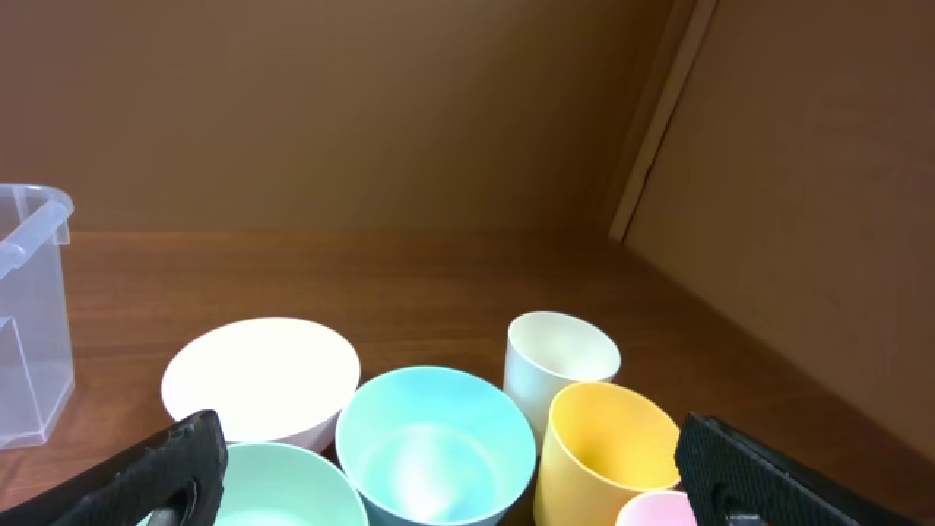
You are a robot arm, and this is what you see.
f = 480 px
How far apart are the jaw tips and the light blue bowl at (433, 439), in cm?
25.9 cm.
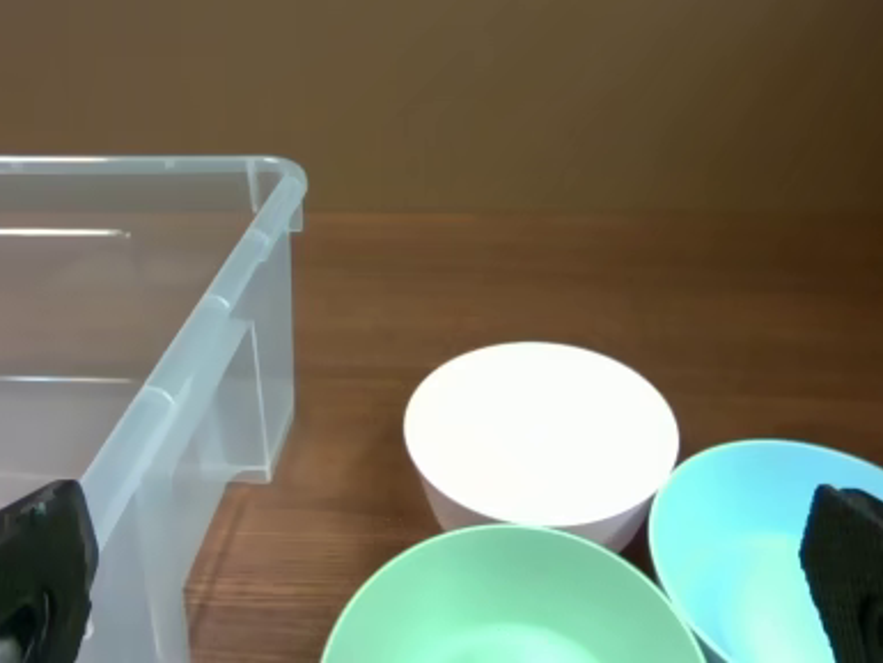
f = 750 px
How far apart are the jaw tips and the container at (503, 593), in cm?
20.7 cm.
